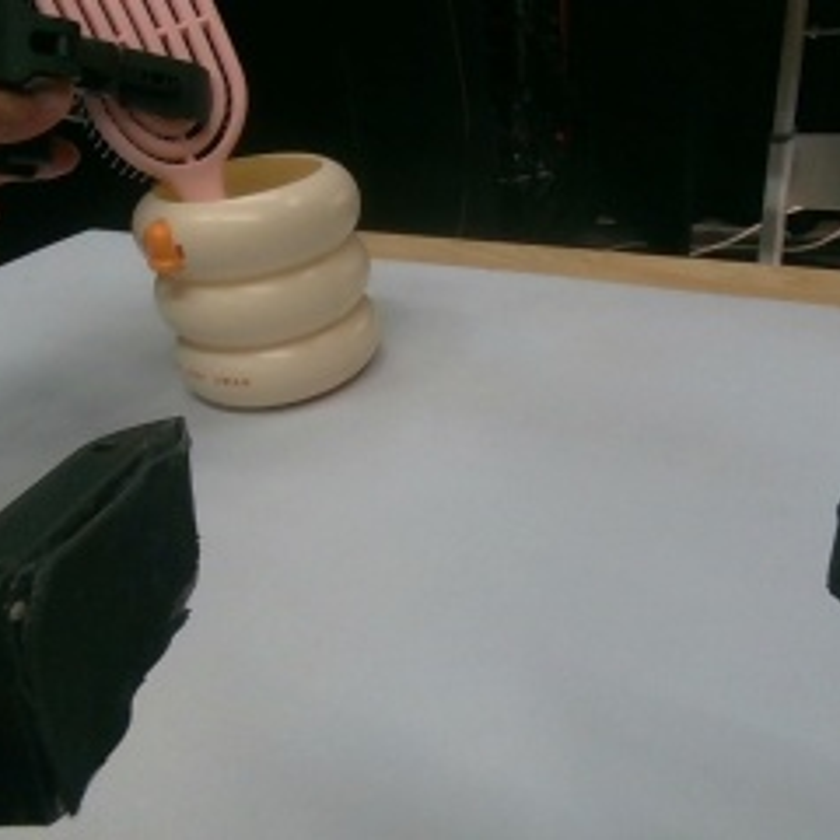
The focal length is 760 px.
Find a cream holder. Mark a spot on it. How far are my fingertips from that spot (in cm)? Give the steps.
Where the fingertips would meet: pixel (496, 463), depth ≈ 11.2 cm
Cream holder: pixel (253, 253), depth ≈ 31.5 cm
Forward = object depth − fingertip depth = 31.5 − 11.2 = 20.3 cm
Right of the fingertips ≈ -8.4 cm
Down from the fingertips ≈ -7.5 cm
Straight-line distance = √(forward² + right² + down²) = √(20.3² + (-8.4)² + (-7.5)²) = 23.2 cm
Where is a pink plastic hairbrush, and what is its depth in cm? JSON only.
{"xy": [176, 148], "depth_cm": 32.5}
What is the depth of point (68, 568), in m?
0.07
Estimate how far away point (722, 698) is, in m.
0.20
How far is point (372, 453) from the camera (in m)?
0.32
